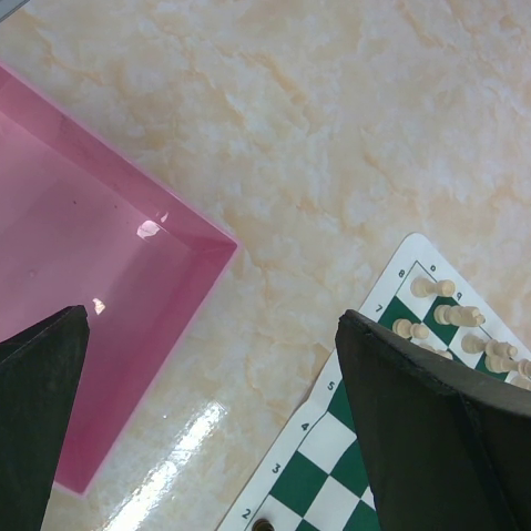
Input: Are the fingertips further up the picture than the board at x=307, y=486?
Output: yes
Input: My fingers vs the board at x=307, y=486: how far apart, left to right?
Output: 7.5 centimeters to the right
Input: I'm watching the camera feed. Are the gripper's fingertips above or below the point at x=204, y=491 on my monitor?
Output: above
